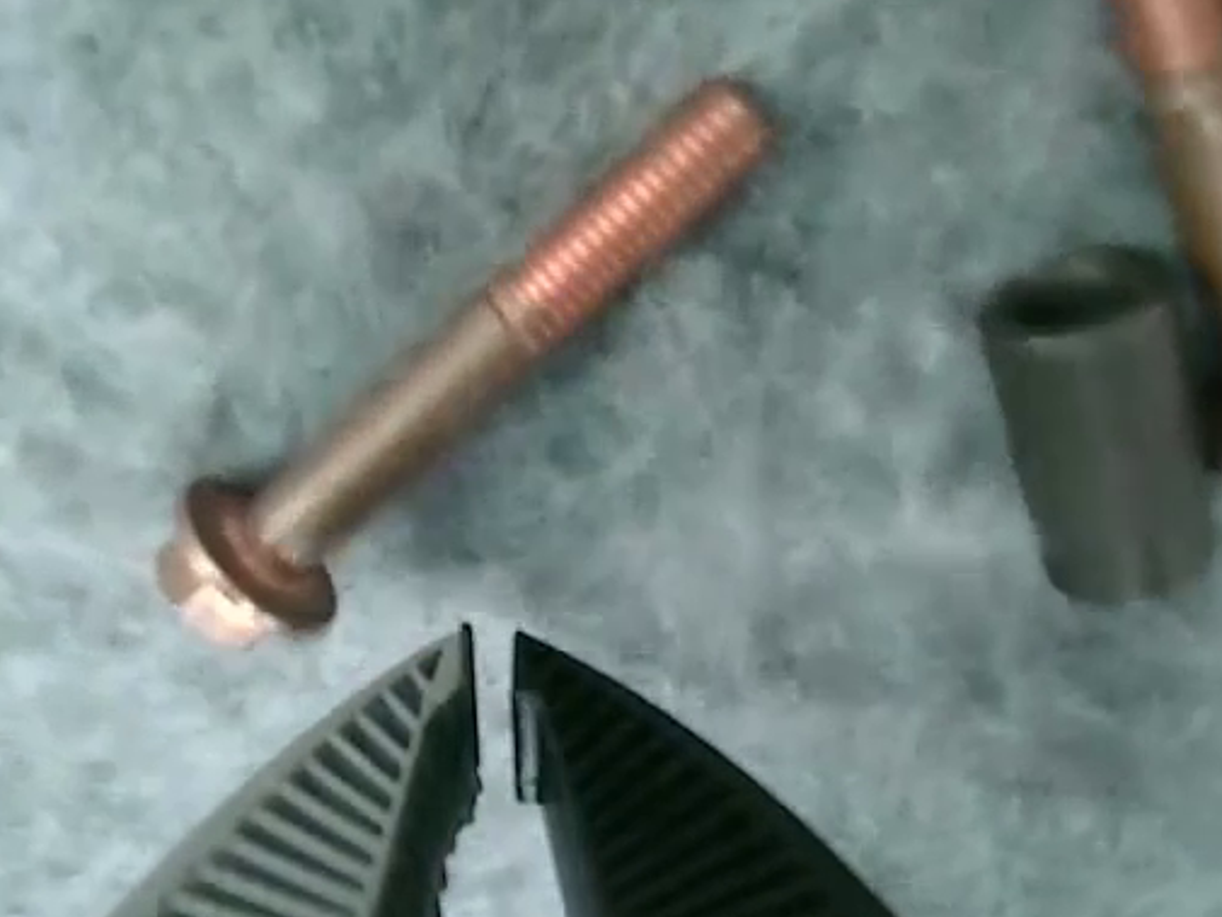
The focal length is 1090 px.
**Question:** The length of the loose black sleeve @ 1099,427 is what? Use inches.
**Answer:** Probably 1.5 in.

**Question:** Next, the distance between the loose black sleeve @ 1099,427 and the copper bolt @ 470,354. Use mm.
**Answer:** ~63 mm

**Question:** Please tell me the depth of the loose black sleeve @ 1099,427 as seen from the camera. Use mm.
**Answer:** Close to 108 mm.

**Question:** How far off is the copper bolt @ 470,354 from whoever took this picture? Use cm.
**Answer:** Maybe 11.1 cm.

